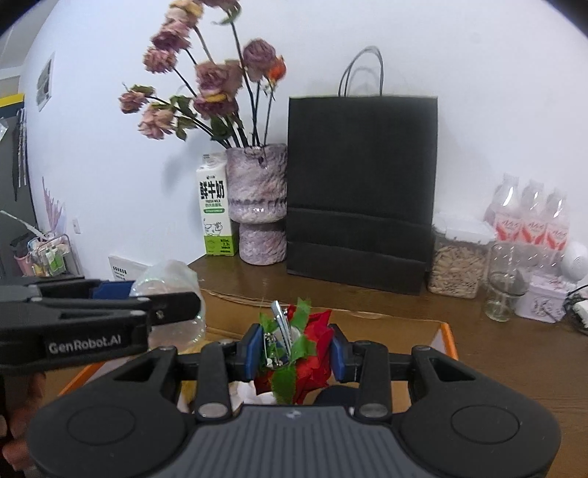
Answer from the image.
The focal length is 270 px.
Of the two, the open cardboard box seen at (447,342) and the metal hair clip seen at (298,346), which one is farther back? Answer in a sentence.
Answer: When the open cardboard box seen at (447,342) and the metal hair clip seen at (298,346) are compared by camera distance, the farther is the open cardboard box.
Which one is closer to the lens, the point at (264,243) or the point at (492,229), in this image? Answer in a sentence.
Answer: Of the point at (264,243) and the point at (492,229), the shallower in depth is the point at (492,229).
How much distance lies between the open cardboard box seen at (447,342) and the metal hair clip seen at (298,346), point to point? (in cm) Reply in plain English.
Answer: Straight-line distance, the open cardboard box seen at (447,342) to the metal hair clip seen at (298,346): 18.9 cm.
What's the distance to the point at (518,267) from the camera position? (in cm) Answer in a sentence.
Answer: Measured from the camera, the point at (518,267) is 35.1 cm away.
Is the point at (372,319) out past 20 cm from the camera? Return a boolean.
Answer: True
What depth would a depth sensor at the camera report for the point at (306,95)? (in cm) Answer in a sentence.
Answer: The distance between the lens and the point at (306,95) is 48.1 cm.
Estimate, in the real 3D scene, the distance from the point at (306,95) to the point at (478,205). (in cm) Reply in plain English.
Answer: Straight-line distance, the point at (306,95) to the point at (478,205): 40.6 cm.
